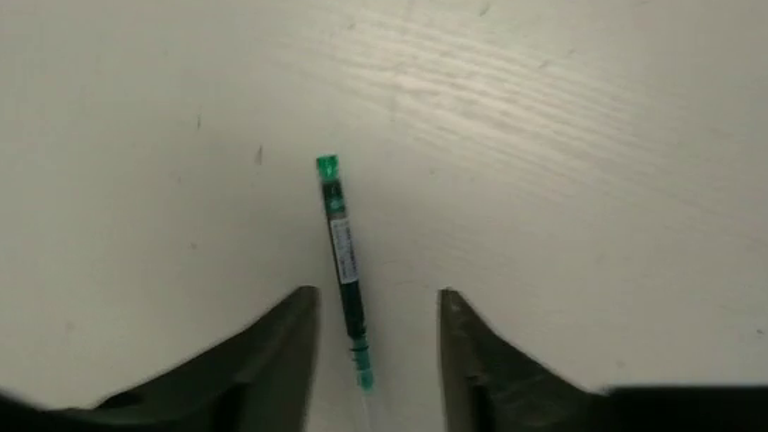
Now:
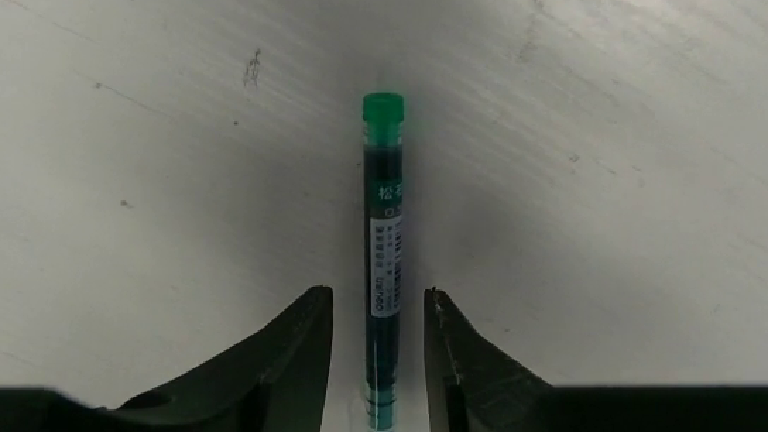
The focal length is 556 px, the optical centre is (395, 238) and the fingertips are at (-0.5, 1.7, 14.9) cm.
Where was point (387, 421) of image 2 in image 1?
[365, 363]
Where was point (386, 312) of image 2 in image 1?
[349, 279]
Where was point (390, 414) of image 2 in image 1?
[366, 358]
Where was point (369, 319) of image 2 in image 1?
[338, 284]
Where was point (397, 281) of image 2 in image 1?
[352, 258]
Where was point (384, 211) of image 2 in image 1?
[336, 214]
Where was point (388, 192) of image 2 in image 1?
[336, 204]
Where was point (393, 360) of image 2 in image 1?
[360, 316]
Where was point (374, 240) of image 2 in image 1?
[335, 233]
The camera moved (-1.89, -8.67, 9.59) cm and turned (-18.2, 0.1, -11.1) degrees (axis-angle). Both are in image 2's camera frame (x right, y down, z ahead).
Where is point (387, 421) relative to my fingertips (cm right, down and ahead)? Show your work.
Match in image 1: (365, 363)
Lens distortion: small
Without the rotation = (365, 363) rotated by (18.2, -0.1, 11.1) degrees = (358, 177)
Disparity in y = 177 - 421 = -244 px
Pixels from centre = 177 - 238 = -61 px
Depth = (focal length * move down - pixels from centre * move ahead) / disparity = (556 * (-8.67) - (-61) * 9.59) / (-244) = (-4820.52 - (-584.99)) / (-244) = -4235.53 / (-244) = 17.4 cm
Right of the camera = (x - centre x) * depth / focal length = (387 - 395) * 17.4 / 556 = -0.3 cm
Down from the camera = (y - centre y) * depth / focal length = (421 - 238) * 17.4 / 556 = 5.7 cm
From the fingertips = (right, down, depth) - fingertips = (-0.3, 5.7, 17.4) - (-0.5, 1.7, 14.9) = (0.2, 4.0, 2.5) cm
Between the fingers? no
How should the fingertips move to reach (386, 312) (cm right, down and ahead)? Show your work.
Match in image 1: (349, 279)
Lens distortion: small
Without the rotation = (349, 279) rotated by (18.2, -0.1, 11.1) degrees = (357, 90)
Disparity in y = 90 - 312 = -222 px
Pixels from centre = 90 - 238 = -148 px
Depth = (focal length * move down - pixels from centre * move ahead) / disparity = (556 * (-8.67) - (-148) * 9.59) / (-222) = (-4820.52 - (-1419.32)) / (-222) = -3401.2 / (-222) = 15.3 cm
Right of the camera = (x - centre x) * depth / focal length = (386 - 395) * 15.3 / 556 = -0.2 cm
Down from the camera = (y - centre y) * depth / focal length = (312 - 238) * 15.3 / 556 = 2.0 cm
From the fingertips = (right, down, depth) - fingertips = (-0.2, 2.0, 15.3) - (-0.5, 1.7, 14.9) = (0.3, 0.3, 0.4) cm
Between the fingers? yes
